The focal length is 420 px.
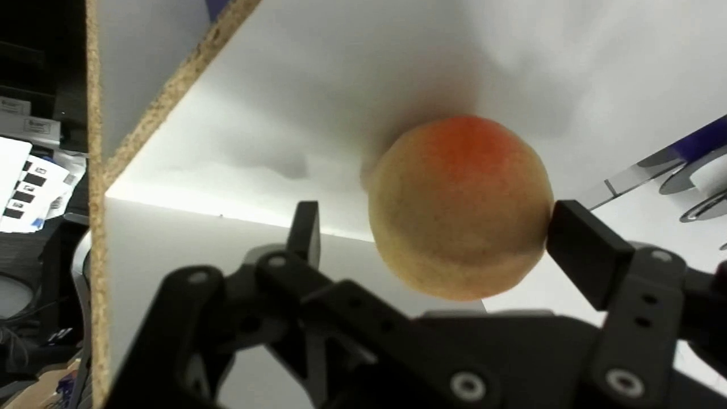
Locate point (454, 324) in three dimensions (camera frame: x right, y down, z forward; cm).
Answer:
(1.9, 2.5, 8.9)

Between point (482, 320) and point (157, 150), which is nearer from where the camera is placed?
point (482, 320)

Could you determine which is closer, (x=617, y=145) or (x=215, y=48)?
(x=215, y=48)

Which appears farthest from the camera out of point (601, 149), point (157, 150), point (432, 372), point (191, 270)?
point (601, 149)

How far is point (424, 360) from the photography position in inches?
2.78

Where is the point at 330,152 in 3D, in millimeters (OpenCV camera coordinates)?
(-14, -22, 169)

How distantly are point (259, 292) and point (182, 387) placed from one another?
0.03 meters

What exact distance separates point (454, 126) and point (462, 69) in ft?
0.07

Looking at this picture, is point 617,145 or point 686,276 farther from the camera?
point 617,145

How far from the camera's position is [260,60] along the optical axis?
0.12 metres

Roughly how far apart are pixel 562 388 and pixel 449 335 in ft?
0.07

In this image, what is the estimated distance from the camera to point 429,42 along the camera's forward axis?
5.30 inches

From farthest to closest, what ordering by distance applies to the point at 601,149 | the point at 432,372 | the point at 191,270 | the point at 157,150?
the point at 601,149 > the point at 157,150 > the point at 191,270 > the point at 432,372

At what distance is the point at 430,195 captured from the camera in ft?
0.45

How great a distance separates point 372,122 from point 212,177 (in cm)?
6.6

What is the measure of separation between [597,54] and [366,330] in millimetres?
149

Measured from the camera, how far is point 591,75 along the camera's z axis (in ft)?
0.57

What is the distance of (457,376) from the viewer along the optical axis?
0.07 m

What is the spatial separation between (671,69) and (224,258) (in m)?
0.21

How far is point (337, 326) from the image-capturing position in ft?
0.27

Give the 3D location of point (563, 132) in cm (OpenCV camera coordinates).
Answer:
(9.9, -3.7, 20.8)

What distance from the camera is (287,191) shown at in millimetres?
184

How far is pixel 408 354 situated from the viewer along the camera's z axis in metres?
0.07
